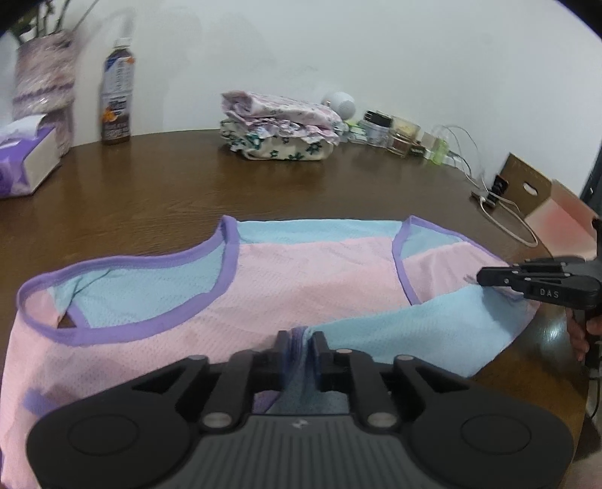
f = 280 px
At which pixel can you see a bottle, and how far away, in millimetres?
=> (117, 94), 342 mm
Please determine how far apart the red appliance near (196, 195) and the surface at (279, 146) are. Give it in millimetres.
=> I can't spot any red appliance.
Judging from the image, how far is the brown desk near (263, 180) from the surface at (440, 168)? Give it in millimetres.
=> 683 mm
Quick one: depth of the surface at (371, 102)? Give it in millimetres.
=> 708 mm
